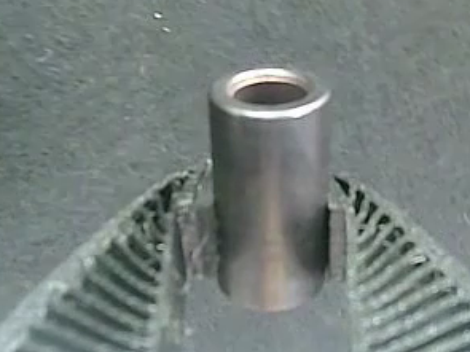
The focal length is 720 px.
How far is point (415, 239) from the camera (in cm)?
10.8
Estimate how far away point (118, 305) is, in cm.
9.4
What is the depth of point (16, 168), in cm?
16.0
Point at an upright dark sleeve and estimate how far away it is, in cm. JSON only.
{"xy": [268, 148], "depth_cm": 10.9}
